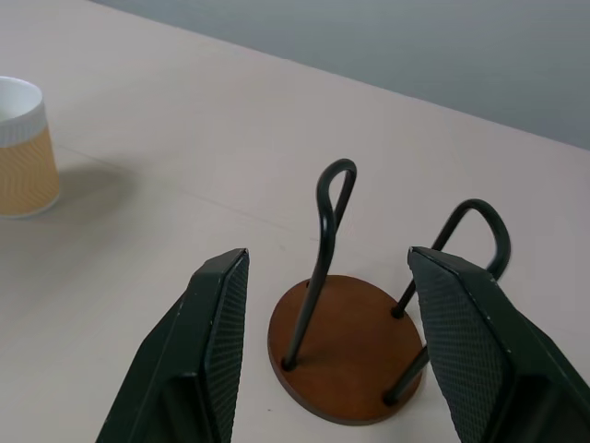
The spot at pixel x=106, y=181 — depth, in centimetres? Roughly is fine. That's 33 centimeters.
depth check: the spot at pixel x=33, y=173 vs the spot at pixel x=522, y=320, which is farther The spot at pixel x=33, y=173 sits farther back.
Give me the depth of the spot at pixel x=17, y=215. Measure in centimetres. Roughly is fine. Looks like 29 centimeters.
Between the spot at pixel x=474, y=372 and the spot at pixel x=26, y=174, what's closest to the camera? The spot at pixel x=474, y=372.
I want to know how far the spot at pixel x=427, y=271 is from the camera. Measure in centimetres. Roughly is fine. Looks like 9 centimeters.
